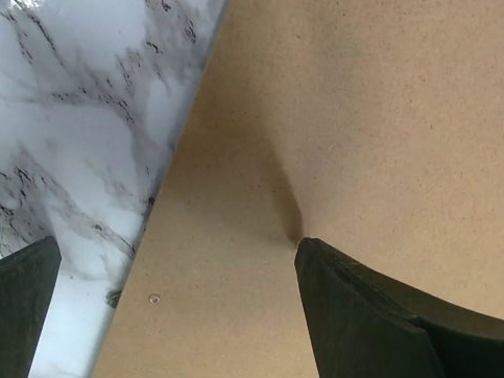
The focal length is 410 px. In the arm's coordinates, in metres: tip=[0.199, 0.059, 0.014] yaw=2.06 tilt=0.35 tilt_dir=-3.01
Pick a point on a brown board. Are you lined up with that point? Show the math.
Brown board: pixel (359, 118)
Spot straight below the gripper: (177, 237)
Error right in the picture ≈ 0.062 m
Error up in the picture ≈ 0.045 m
Picture right, in the arm's axes = (cos(yaw), sin(yaw)) = (cos(2.06), sin(2.06)) = (-0.470, 0.883)
Picture up, in the arm's axes = (-sin(yaw), cos(yaw)) = (-0.883, -0.470)
Move = error right · picture right + error up · picture up = 0.062 · (-0.470, 0.883) + 0.045 · (-0.883, -0.470) = (-0.069, 0.034) m
New position = tip + move = (0.199, 0.059) + (-0.069, 0.034) = (0.130, 0.093) m
Length of the move = √((-0.069)² + 0.034²) = 0.077 m
Lined up (within 0.02 m)? 0.077 ≥ 0.02, so no
